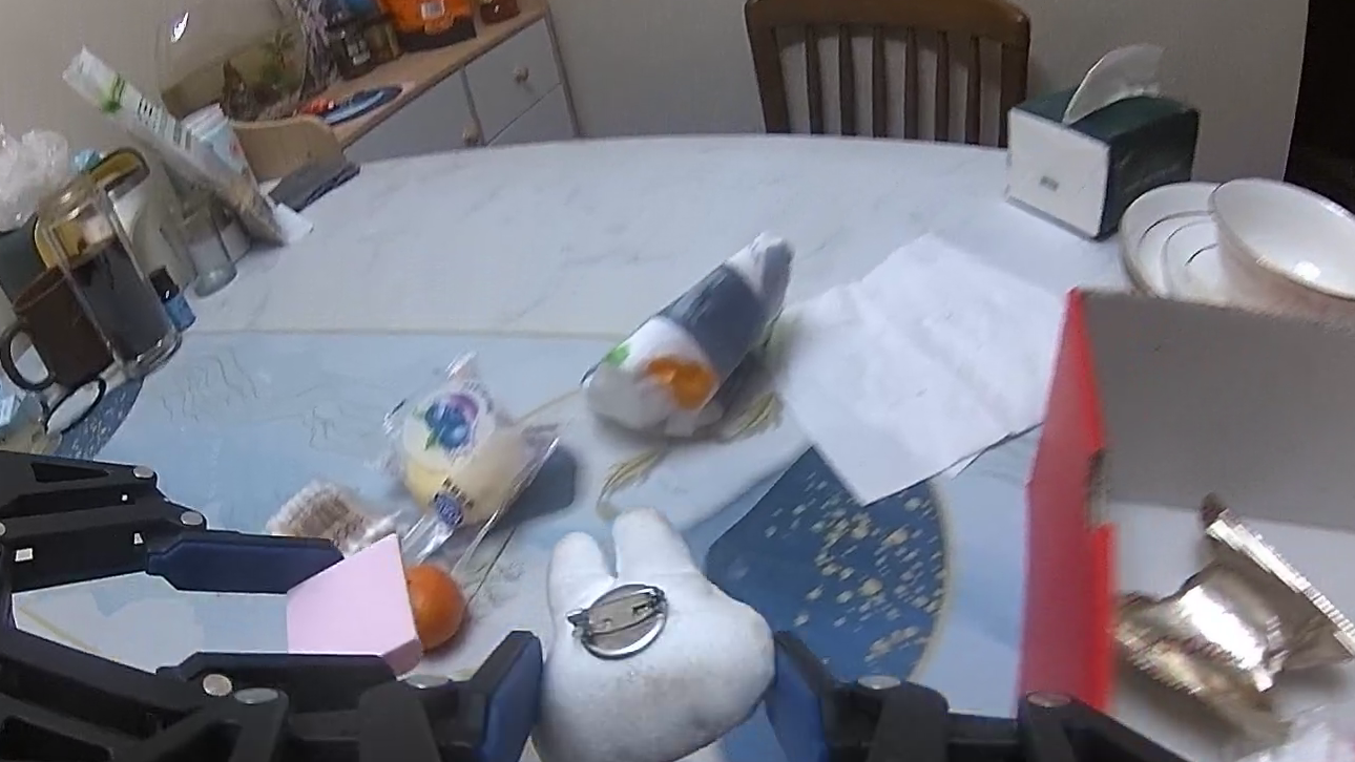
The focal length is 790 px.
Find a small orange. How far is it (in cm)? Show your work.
Position in the image: (435, 606)
Endpoints: (429, 561), (449, 644)
Apparent size = √((449 - 429)² + (644 - 561)²) = 85 px
True size ≈ 3.7 cm
Depth = focal length · true size / apparent size = 790 · 3.7 / 85 = 34.4 cm
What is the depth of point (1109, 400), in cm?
27.7
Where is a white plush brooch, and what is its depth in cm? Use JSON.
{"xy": [648, 674], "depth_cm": 13.3}
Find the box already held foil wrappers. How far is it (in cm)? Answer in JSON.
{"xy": [1221, 600], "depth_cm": 22.3}
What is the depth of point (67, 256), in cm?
48.7
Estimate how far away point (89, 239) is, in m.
0.49
